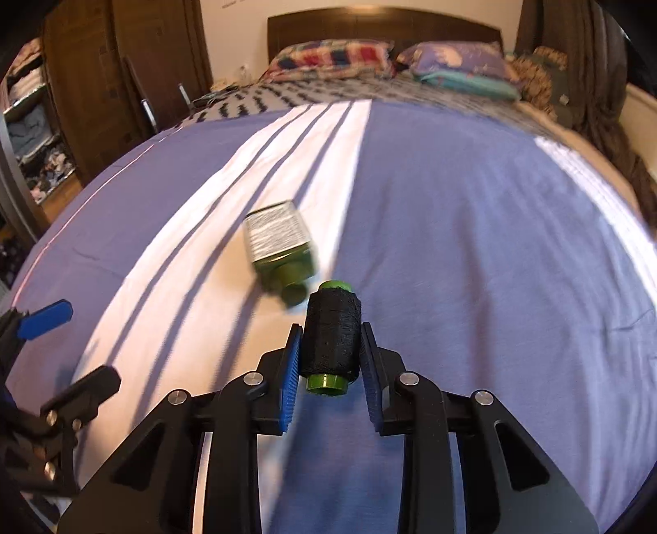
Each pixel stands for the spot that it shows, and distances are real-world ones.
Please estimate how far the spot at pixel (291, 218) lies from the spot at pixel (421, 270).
~0.099 m

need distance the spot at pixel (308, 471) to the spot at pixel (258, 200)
~0.243 m

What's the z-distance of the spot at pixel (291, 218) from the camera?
~0.176 m

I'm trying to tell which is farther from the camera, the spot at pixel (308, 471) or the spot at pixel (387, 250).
the spot at pixel (387, 250)

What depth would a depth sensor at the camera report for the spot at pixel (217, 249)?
~0.207 m

